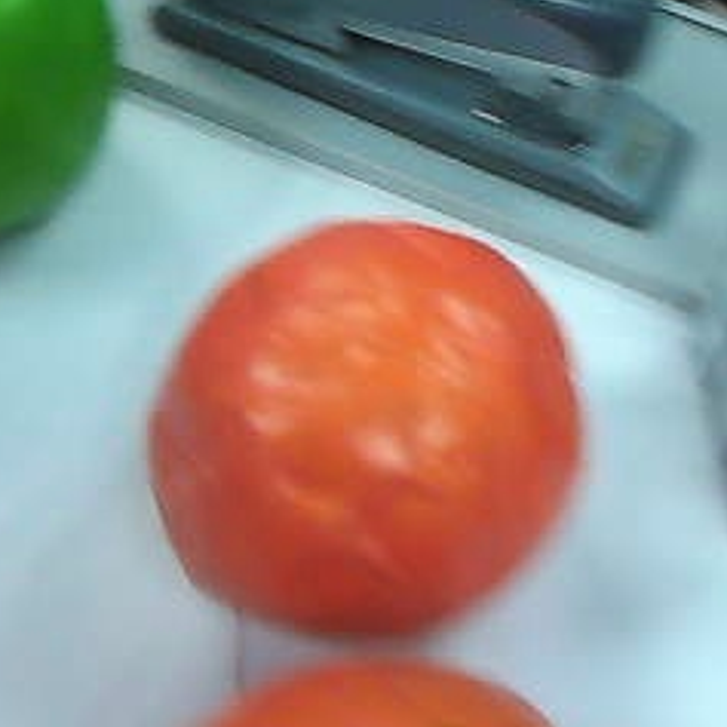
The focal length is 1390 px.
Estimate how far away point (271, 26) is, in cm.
33.2
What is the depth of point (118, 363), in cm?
29.5
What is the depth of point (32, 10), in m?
0.268
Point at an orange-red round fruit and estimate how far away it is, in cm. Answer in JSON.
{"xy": [366, 421], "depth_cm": 21.6}
